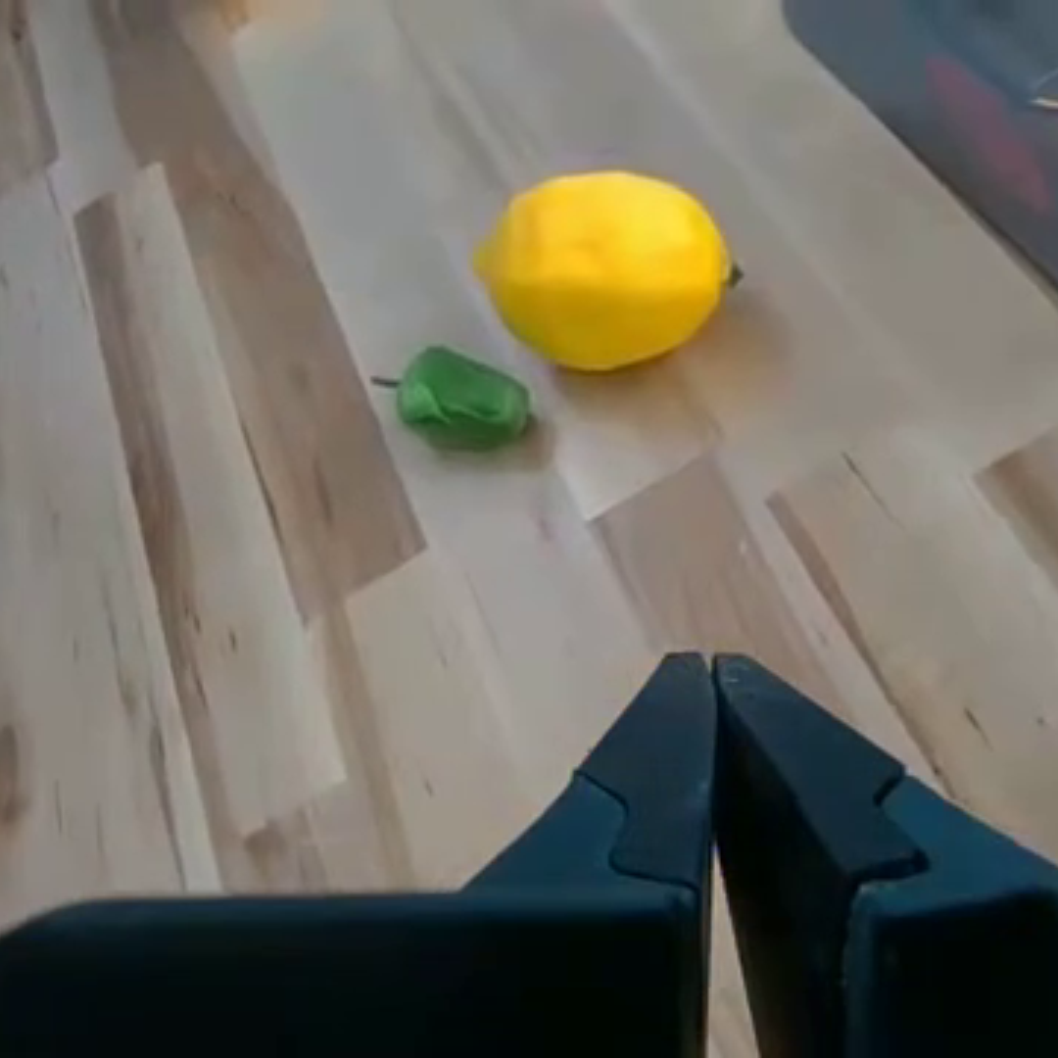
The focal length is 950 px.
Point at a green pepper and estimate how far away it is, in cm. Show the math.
Position in the image: (459, 398)
Endpoints: (400, 377), (524, 432)
Span in the image = √((524 − 400)² + (432 − 377)²) = 136 px
Physical span ≈ 4.1 cm
Distance = focal length × physical span ÷ span in the image = 950 × 4.1 ÷ 136 = 28.6 cm
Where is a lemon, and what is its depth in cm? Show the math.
Position in the image: (601, 265)
Endpoints: (504, 318), (709, 216)
Span in the image = √((709 − 504)² + (318 − 216)²) = 229 px
Physical span ≈ 6.0 cm
Distance = focal length × physical span ÷ span in the image = 950 × 6.0 ÷ 229 = 24.9 cm
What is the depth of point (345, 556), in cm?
28.0
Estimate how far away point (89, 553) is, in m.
0.311
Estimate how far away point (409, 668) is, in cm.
25.9
